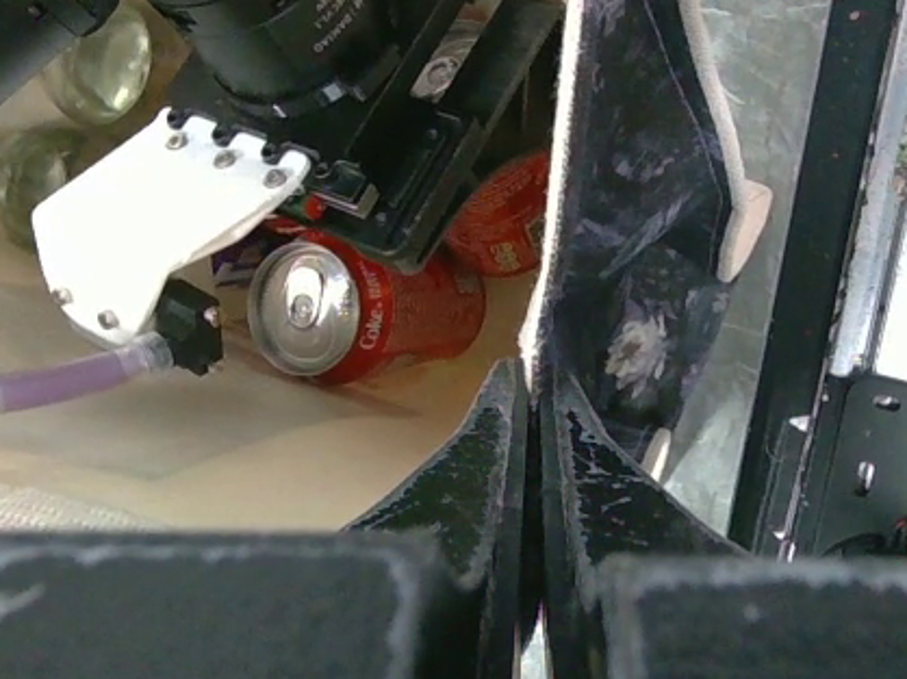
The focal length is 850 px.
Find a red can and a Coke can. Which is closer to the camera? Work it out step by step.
Red can: at (497, 228), depth ≈ 36.2 cm
Coke can: at (339, 315), depth ≈ 32.8 cm
Comparison: 32.8 < 36.2
Closer: Coke can
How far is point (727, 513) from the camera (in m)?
0.401
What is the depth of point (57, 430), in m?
0.231
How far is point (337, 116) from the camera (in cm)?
24.2
